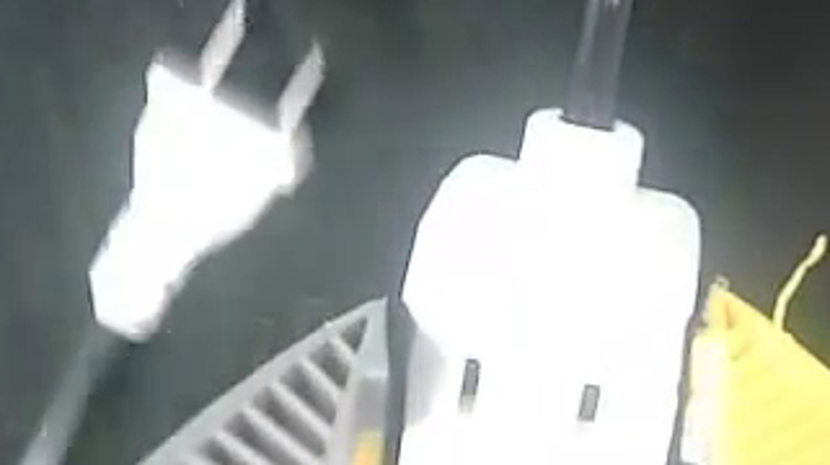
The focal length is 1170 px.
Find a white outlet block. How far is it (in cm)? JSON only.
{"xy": [552, 277], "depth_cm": 12.8}
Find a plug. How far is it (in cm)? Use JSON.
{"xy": [218, 148], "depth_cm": 17.8}
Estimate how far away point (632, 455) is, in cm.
13.1
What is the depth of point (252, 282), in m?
0.19
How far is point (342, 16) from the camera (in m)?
0.17
